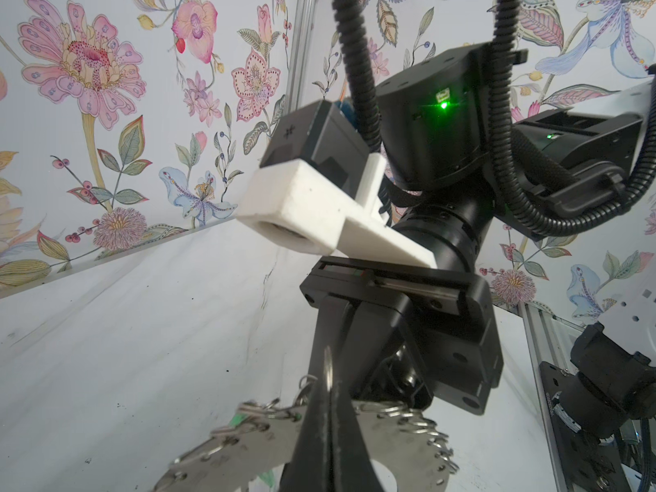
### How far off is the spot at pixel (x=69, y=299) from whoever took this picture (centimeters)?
approx. 40.1 cm

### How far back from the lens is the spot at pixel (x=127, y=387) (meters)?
approx. 0.318 m

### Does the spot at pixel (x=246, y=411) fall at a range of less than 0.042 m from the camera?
no

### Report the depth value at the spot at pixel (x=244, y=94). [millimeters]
approx. 659 mm

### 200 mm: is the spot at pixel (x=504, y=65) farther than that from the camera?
no

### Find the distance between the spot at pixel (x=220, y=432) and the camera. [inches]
approx. 3.9 in

